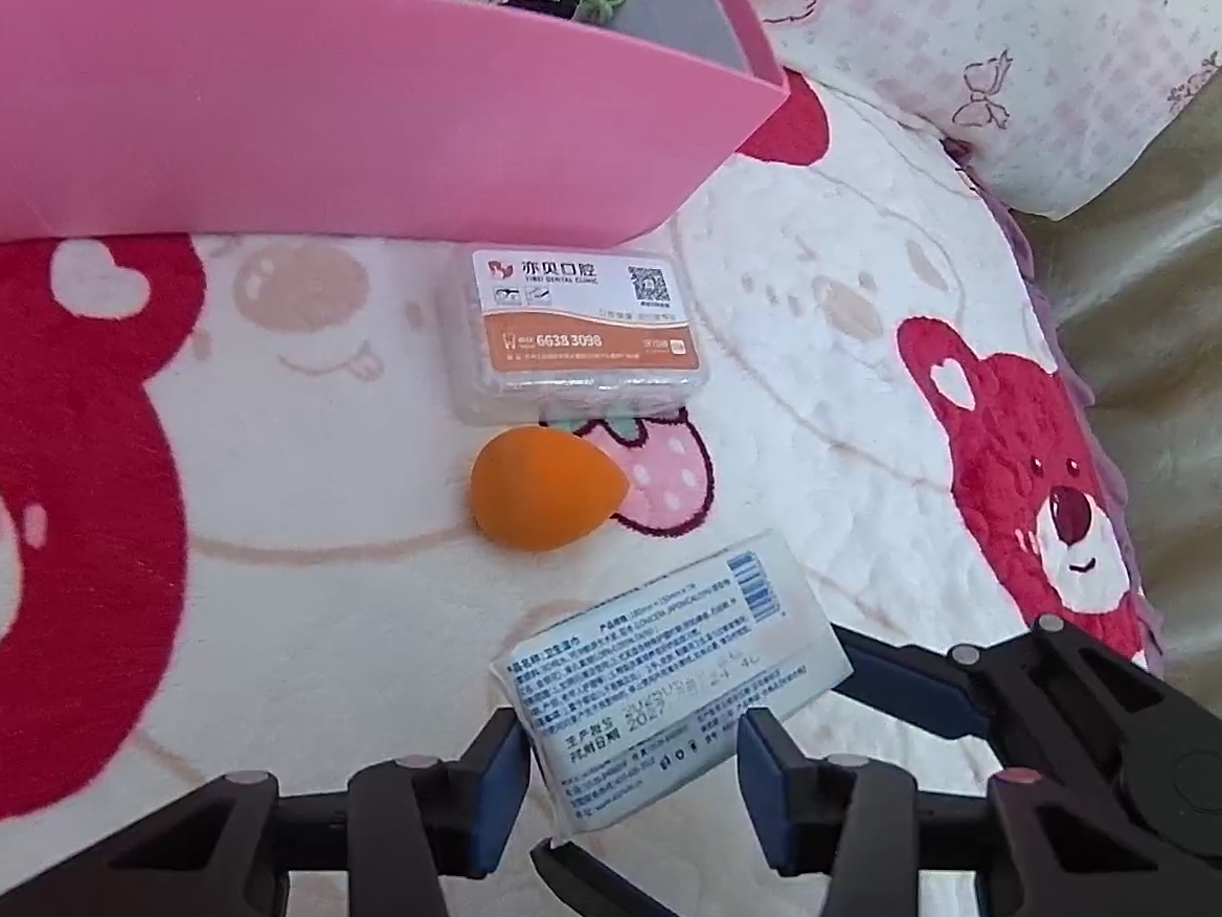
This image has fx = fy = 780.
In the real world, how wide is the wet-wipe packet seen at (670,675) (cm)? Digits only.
4.0

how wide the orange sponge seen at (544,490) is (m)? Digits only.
0.044

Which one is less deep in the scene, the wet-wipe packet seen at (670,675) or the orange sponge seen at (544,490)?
wet-wipe packet

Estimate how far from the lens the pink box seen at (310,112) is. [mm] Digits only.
187

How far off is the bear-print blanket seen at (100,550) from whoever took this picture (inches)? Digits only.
7.3

